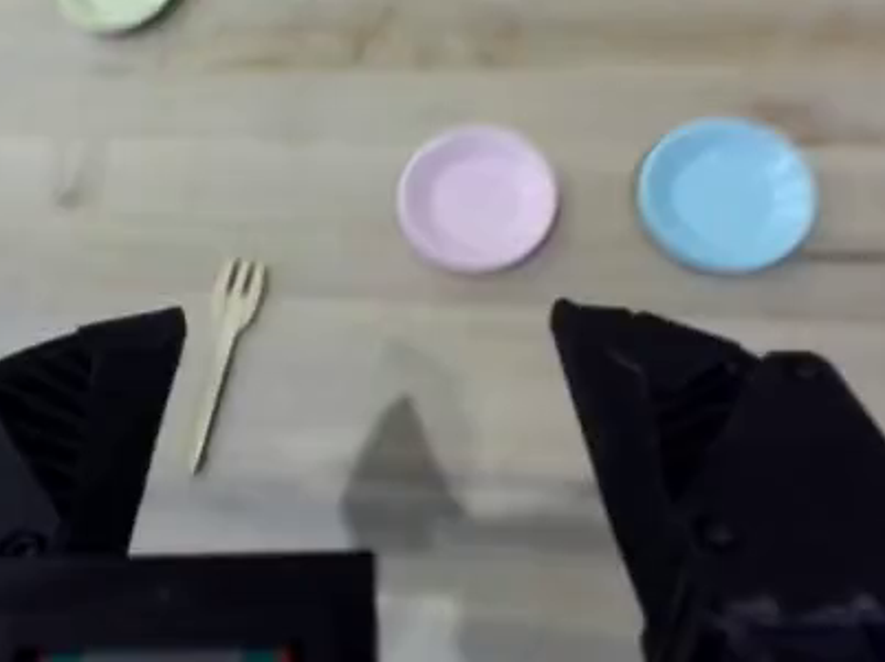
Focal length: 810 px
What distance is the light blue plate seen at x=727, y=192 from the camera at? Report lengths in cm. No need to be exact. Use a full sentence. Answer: The distance between the lens and the light blue plate seen at x=727, y=192 is 39 cm.
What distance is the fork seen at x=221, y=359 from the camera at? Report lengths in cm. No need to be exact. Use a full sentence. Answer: The distance between the lens and the fork seen at x=221, y=359 is 41 cm.
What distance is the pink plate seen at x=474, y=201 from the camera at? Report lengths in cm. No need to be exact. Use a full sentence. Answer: The distance between the lens and the pink plate seen at x=474, y=201 is 41 cm.
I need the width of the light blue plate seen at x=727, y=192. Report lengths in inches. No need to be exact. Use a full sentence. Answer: Measured across, the light blue plate seen at x=727, y=192 comes to 3 in.
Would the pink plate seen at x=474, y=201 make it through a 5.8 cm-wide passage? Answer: no
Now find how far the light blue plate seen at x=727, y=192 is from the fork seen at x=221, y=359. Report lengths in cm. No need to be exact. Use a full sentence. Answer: The fork seen at x=221, y=359 and the light blue plate seen at x=727, y=192 sit about 26 cm from each other.
